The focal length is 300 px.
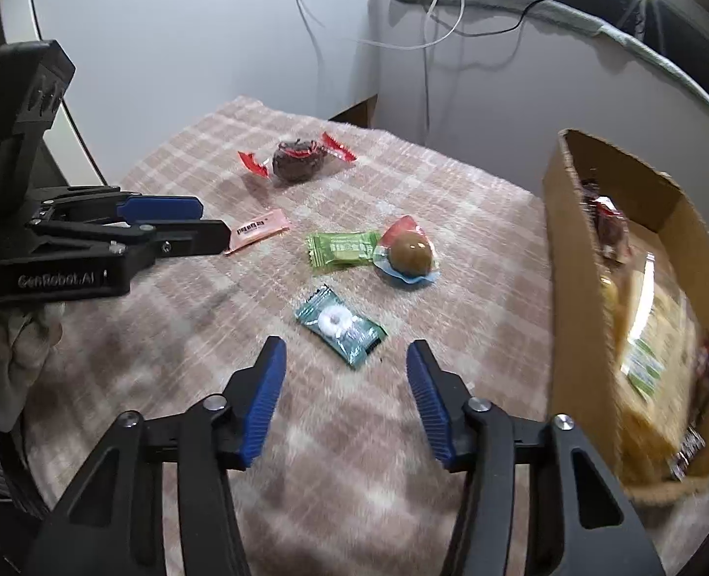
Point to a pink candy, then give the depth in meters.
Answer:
(256, 230), 0.195 meters

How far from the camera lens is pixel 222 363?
146 mm

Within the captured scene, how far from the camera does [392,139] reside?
26.1 centimetres

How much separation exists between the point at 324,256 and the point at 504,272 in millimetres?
113

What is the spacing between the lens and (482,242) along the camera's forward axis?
0.189 m

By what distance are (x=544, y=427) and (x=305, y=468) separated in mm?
100

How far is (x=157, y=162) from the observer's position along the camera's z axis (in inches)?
10.35

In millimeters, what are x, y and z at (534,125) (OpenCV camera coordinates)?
(360, -312, 451)

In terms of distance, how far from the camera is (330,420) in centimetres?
13.1

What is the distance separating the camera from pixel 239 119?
30.0 cm

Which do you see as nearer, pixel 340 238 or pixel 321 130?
pixel 340 238

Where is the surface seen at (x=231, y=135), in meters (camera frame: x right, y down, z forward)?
(-0.134, -0.166, 0.281)

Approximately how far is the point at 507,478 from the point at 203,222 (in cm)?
15.5

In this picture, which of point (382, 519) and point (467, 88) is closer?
point (382, 519)

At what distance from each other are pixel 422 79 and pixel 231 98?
0.416 metres

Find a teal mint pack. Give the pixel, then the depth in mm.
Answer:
(340, 324), 154 mm

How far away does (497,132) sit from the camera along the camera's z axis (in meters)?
0.517

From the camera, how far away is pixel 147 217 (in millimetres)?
146

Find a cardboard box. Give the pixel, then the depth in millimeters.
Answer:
[582,273], 116 millimeters

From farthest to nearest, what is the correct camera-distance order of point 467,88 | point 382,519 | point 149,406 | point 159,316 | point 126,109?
point 467,88 > point 126,109 > point 159,316 > point 149,406 > point 382,519
